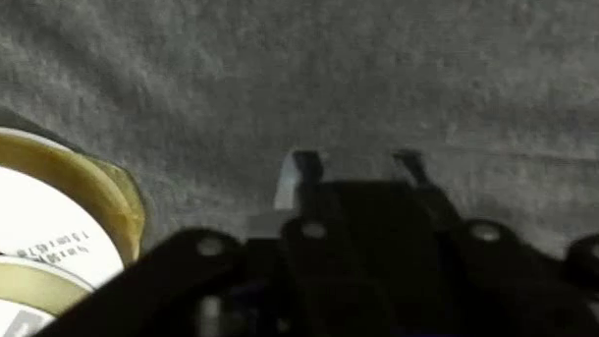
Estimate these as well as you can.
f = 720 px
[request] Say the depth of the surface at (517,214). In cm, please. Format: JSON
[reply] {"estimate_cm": 26.7}
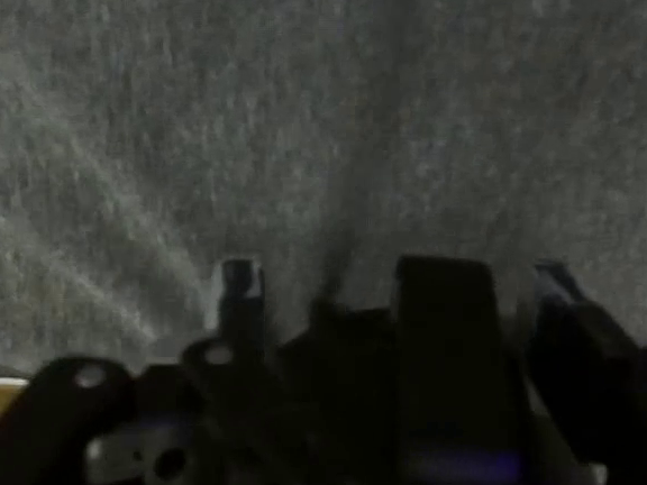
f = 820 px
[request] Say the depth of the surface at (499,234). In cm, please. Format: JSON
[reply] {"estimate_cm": 18.9}
